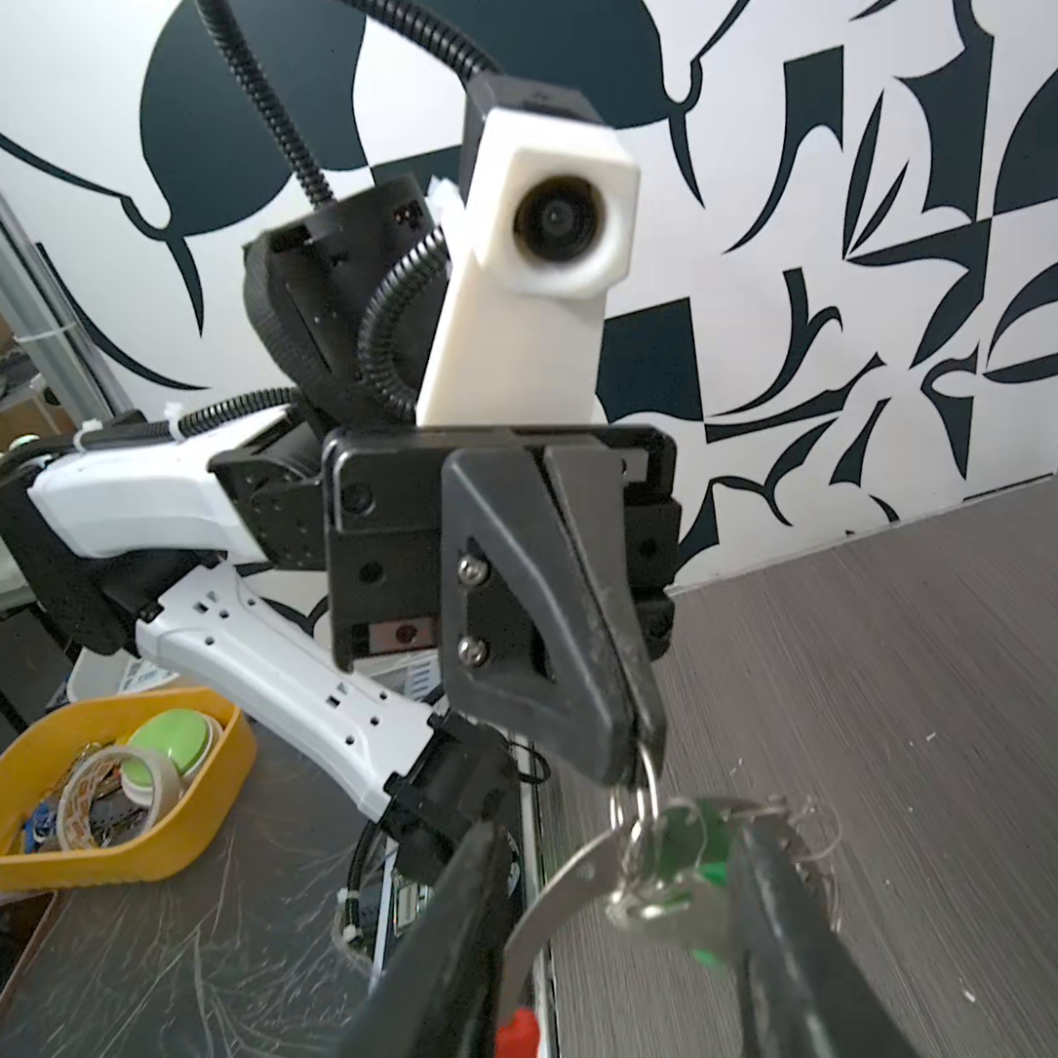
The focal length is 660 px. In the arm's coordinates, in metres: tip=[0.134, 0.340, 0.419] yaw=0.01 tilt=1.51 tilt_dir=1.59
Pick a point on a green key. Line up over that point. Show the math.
Green key: pixel (685, 851)
Where the gripper would land: below the picture
Offset right in the picture ≈ 0.009 m
Offset up in the picture ≈ 0.013 m
Picture right, in the arm's axes = (cos(yaw), sin(yaw)) = (cos(0.01), sin(0.01)) = (1.000, 0.010)
Picture up, in the arm's axes = (-sin(yaw), cos(yaw)) = (-0.010, 1.000)
Move = offset right × picture right + offset up × picture up = 0.009 × (1.000, 0.010) + 0.013 × (-0.010, 1.000) = (0.009, 0.013) m
Target = tip + move = (0.134, 0.340) + (0.009, 0.013) = (0.143, 0.353) m
Length of the move = √(0.009² + 0.013²) = 0.016 m
Lined up before the move (within 0.02 m)? 0.016 < 0.02, so yes
